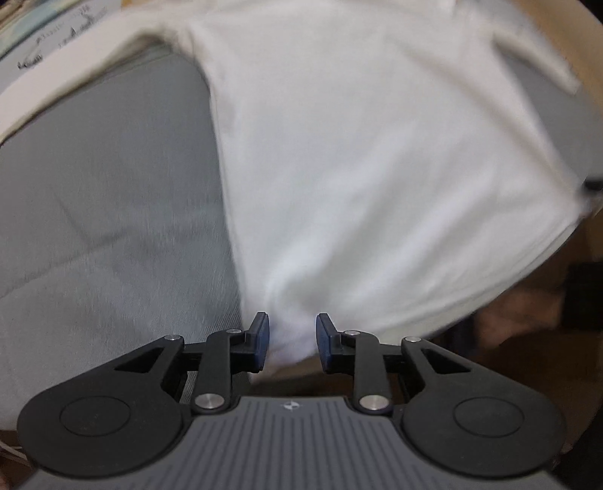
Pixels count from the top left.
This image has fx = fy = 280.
- Work out how far the surface at (228, 160) is from the camera's viewpoint.
- 19.4 cm
- Looking at this photo, is the surface at (396, 235) or the surface at (458, 365) farther from where the picture was taken?
- The surface at (396, 235)
- Find the distance between the surface at (368, 133) and the camera.
- 20.8 cm
- From the camera, how far is the surface at (414, 276)?
- 18.7 cm
- From this vantage point, how far off is the surface at (231, 137)?
- 19.7 cm
- What's the camera's distance to the surface at (111, 177)?
- 18.6 cm
